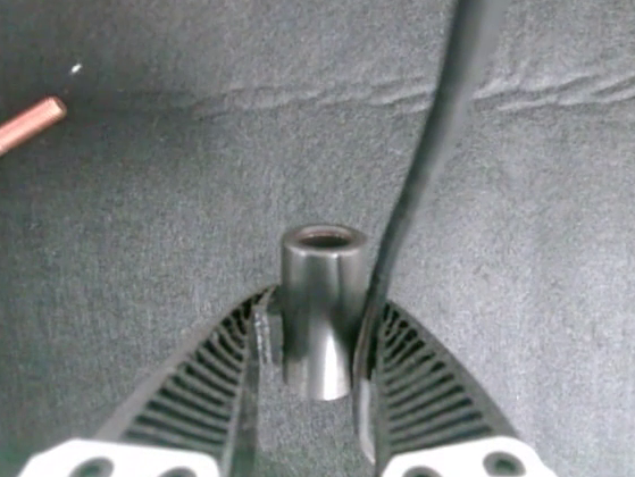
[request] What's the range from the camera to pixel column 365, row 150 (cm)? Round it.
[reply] Its depth is about 23 cm.
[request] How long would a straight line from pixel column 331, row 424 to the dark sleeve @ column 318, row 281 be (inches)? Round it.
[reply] Around 6 in.
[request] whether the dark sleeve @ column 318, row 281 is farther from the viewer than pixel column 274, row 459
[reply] nope
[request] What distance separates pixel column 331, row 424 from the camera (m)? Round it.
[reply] It's roughly 0.25 m from the lens.
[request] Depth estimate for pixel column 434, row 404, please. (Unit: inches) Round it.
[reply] About 4 in.
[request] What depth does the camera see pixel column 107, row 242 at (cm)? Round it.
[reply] It's 24 cm away.
